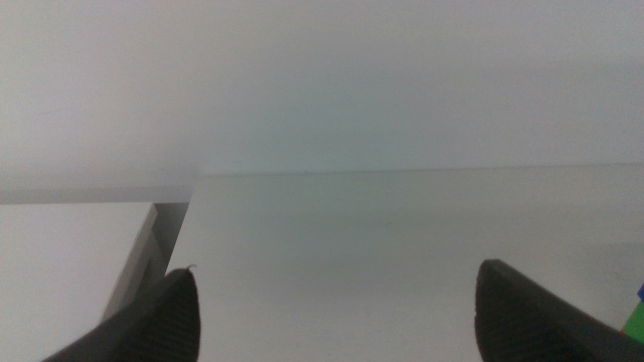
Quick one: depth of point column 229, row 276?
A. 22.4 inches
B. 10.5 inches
A. 22.4 inches

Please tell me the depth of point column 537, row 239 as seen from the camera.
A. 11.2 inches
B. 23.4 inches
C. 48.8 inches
B. 23.4 inches

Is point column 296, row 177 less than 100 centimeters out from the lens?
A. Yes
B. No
A. Yes

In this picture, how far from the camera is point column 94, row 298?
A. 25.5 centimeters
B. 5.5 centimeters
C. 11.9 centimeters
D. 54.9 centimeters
D. 54.9 centimeters

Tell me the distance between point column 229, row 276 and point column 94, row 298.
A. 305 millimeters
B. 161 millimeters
B. 161 millimeters

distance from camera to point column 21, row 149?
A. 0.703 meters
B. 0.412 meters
A. 0.703 meters

